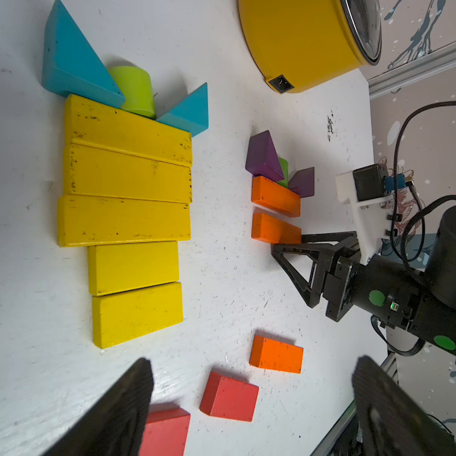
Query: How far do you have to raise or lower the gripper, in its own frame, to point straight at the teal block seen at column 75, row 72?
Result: up 9.4 centimetres
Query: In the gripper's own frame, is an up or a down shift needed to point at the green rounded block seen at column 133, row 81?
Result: up
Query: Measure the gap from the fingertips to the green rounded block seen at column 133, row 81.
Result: roughly 19.6 centimetres
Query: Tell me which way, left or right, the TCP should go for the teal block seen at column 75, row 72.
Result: left
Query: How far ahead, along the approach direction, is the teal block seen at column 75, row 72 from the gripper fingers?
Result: roughly 10.8 centimetres
